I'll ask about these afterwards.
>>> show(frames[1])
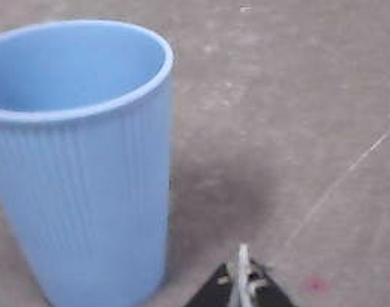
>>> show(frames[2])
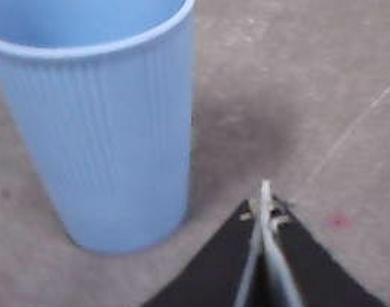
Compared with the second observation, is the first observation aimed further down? no
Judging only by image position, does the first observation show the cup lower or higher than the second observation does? lower
